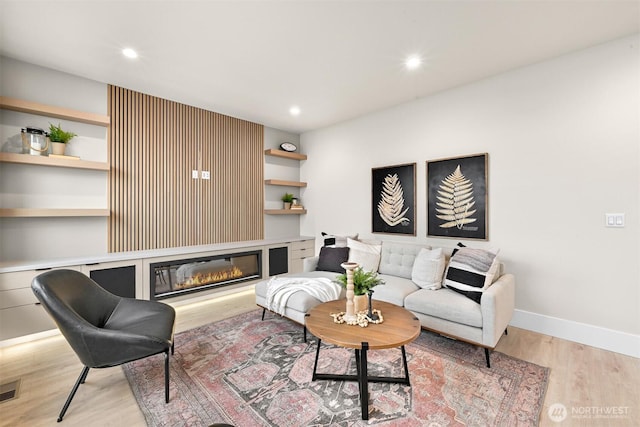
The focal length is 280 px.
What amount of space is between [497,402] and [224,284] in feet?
11.2

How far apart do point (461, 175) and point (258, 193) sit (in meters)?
3.23

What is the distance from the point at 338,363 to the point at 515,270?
7.31 ft

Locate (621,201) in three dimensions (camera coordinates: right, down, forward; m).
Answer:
(2.71, -0.11, 2.52)

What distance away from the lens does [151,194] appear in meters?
3.77

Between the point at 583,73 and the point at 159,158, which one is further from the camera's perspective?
the point at 159,158

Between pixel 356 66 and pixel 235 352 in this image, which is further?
pixel 356 66

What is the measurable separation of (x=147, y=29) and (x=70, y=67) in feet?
4.53

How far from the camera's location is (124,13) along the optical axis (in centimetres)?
217

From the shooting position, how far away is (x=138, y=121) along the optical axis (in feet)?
12.0

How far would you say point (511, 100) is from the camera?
3082 millimetres

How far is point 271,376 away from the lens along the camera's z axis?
7.06 feet

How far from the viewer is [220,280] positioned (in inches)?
162

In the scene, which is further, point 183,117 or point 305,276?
point 183,117

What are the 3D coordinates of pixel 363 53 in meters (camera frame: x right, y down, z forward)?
(0.42, -1.56, 2.73)

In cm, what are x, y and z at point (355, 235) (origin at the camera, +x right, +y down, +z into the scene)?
(53, 33, 421)

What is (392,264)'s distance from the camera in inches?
138

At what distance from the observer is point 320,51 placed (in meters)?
2.70

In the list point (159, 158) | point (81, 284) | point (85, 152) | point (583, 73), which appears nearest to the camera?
point (81, 284)

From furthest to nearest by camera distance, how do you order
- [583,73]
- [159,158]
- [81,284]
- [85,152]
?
[159,158]
[85,152]
[583,73]
[81,284]

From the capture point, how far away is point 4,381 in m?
2.12

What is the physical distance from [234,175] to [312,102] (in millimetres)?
1759

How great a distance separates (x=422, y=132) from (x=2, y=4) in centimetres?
415
